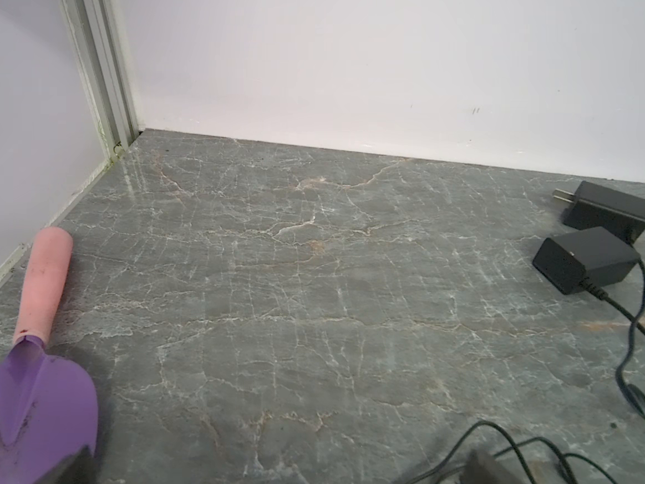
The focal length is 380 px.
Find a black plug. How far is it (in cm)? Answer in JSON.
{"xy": [578, 258], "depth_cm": 25.6}
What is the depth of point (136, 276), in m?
0.28
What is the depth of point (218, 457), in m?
0.19
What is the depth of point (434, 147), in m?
0.41
